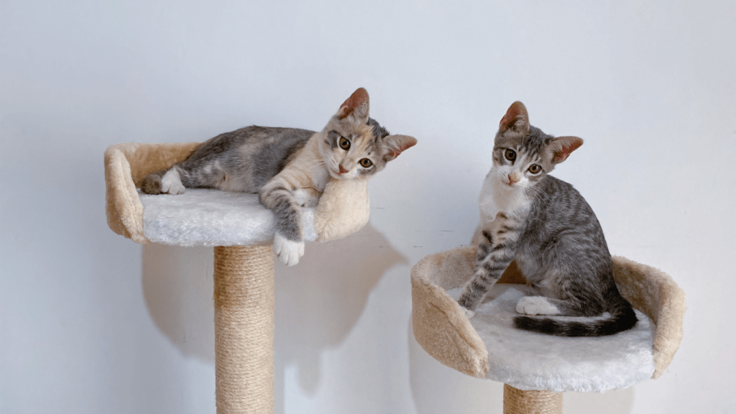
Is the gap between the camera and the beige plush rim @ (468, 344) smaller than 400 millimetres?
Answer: nope
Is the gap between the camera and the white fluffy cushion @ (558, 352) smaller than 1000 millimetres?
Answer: yep
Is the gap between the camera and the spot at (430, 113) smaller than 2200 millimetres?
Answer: yep
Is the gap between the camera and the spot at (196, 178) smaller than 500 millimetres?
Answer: nope
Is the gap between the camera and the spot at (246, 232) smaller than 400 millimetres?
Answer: nope
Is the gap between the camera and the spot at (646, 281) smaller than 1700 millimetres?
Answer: yep
